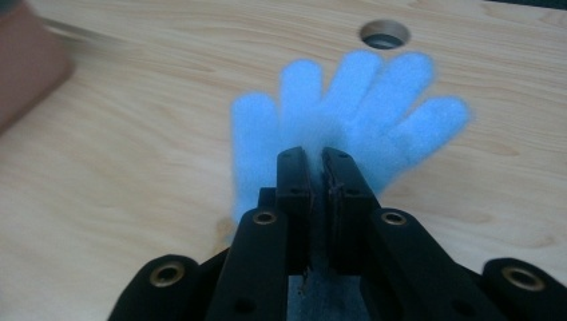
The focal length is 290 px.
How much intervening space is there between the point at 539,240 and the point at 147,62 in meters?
0.35

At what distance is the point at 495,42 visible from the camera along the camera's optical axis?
0.27m

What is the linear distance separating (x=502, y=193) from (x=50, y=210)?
32.0 cm

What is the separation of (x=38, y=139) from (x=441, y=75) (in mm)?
361

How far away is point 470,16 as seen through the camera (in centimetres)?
29.2

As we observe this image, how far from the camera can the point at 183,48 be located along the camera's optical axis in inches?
12.16

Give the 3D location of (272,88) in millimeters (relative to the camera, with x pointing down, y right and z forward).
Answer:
(-64, -10, 263)

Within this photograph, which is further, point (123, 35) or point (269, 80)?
point (123, 35)

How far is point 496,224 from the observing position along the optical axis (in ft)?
0.59

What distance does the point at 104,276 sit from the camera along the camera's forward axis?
0.609ft

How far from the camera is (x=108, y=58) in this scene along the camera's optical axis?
0.31 meters

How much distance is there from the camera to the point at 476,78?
246 mm

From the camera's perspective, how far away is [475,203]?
18.7cm

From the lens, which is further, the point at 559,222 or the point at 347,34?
the point at 347,34

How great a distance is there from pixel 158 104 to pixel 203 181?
99mm

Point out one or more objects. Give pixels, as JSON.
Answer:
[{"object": "glove", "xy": [347, 106]}]

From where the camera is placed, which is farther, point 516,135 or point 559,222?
point 516,135

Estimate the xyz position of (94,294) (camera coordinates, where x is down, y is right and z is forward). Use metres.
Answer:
(0.084, -0.118, 0.180)
